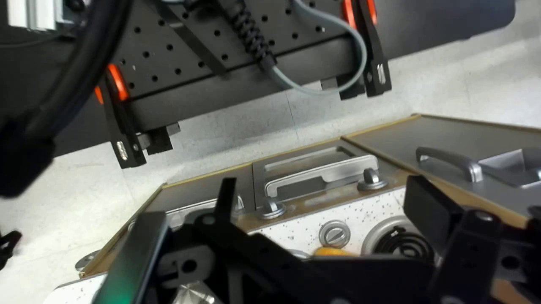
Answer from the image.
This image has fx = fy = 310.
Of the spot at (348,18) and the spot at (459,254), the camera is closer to the spot at (459,254).
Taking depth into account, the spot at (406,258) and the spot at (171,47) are 284 millimeters apart.
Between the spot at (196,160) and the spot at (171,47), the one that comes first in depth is the spot at (171,47).
